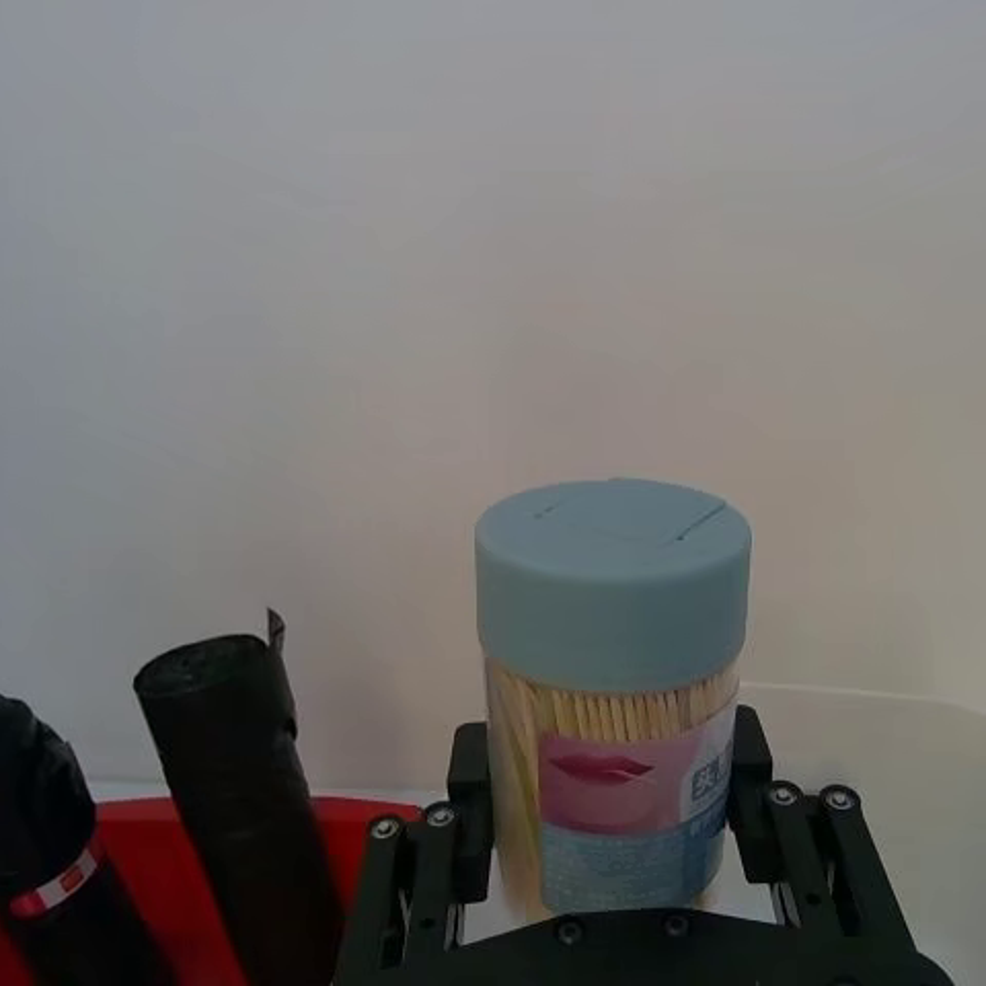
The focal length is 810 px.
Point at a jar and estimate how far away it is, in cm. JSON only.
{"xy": [613, 584], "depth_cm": 11.1}
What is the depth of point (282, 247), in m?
0.338
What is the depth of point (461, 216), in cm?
32.1
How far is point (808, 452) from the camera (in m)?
0.341
